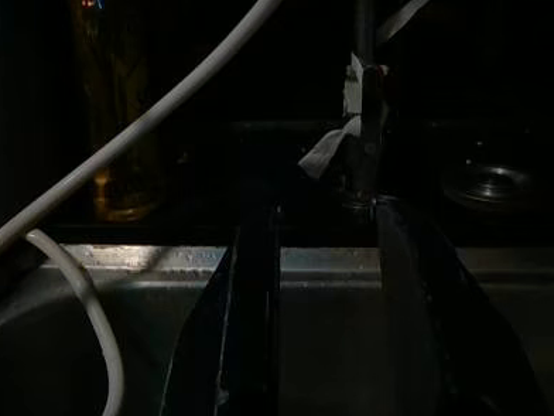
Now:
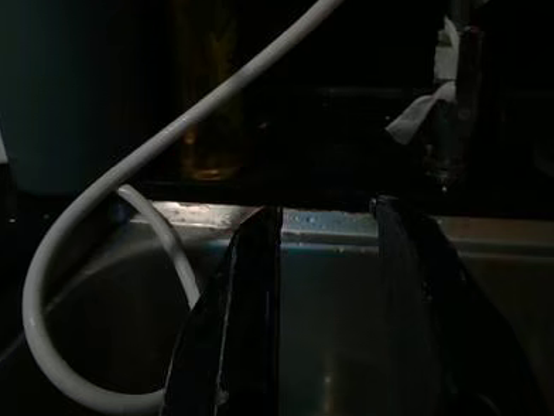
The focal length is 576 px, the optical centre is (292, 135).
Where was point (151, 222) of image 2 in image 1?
[62, 267]
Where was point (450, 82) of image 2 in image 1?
[357, 117]
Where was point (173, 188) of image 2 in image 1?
[85, 231]
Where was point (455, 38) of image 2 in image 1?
[360, 74]
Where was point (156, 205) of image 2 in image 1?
[68, 249]
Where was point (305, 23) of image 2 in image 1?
[211, 64]
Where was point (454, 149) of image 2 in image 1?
[365, 181]
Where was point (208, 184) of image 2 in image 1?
[123, 225]
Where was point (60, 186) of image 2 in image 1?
out of view
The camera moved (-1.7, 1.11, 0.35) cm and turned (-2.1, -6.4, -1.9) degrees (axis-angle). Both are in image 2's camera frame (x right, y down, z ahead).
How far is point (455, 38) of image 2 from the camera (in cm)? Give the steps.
Same point in image 1: (360, 74)
Lens distortion: small
Corrected for the turn = (360, 74) rotated by (2.1, 6.4, 1.9) degrees = (429, 55)
Parallax in x = 429 - 455 = -26 px
Pixels from centre = 429 - 292 = 137 px
Depth = (focal length × move right - pixels from centre × move ahead) / parallax = (576 × (-1.7) - 137 × 0.35) / (-26) = (-979.2 - 47.95) / (-26) = -1027.15 / (-26) = 39.5 cm
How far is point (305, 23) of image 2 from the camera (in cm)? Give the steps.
Same point in image 1: (211, 64)
Lens distortion: small
Corrected for the turn = (211, 64) rotated by (2.1, 6.4, 1.9) degrees = (278, 42)
Parallax in x = 278 - 305 = -27 px
Pixels from centre = 278 - 292 = -14 px
Depth = (focal length × move right - pixels from centre × move ahead) / parallax = (576 × (-1.7) - (-14) × 0.35) / (-27) = (-979.2 - (-4.9)) / (-27) = -974.3 / (-27) = 36.1 cm
